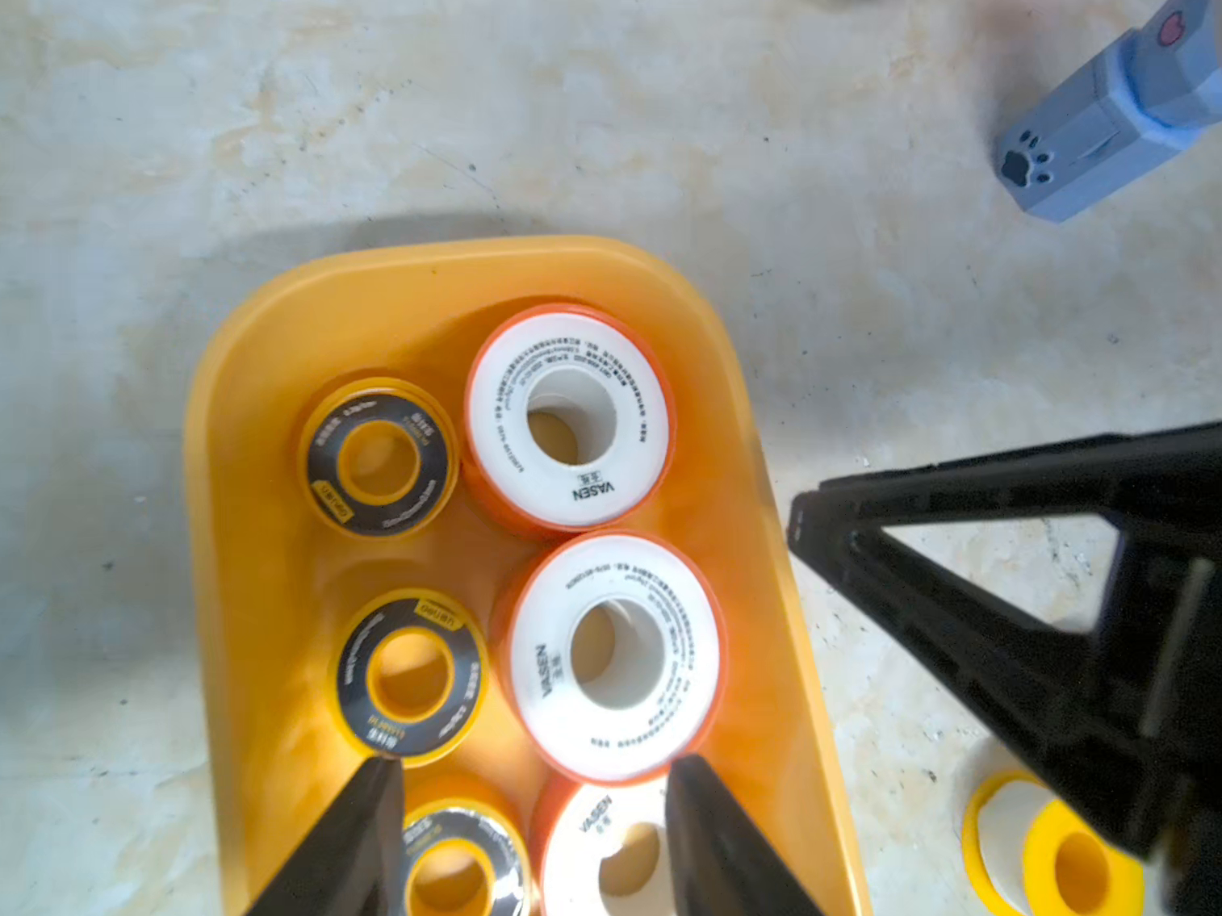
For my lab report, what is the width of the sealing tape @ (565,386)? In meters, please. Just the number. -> 0.068
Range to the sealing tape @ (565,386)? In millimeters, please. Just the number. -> 185
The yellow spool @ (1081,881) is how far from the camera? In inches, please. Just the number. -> 8.4
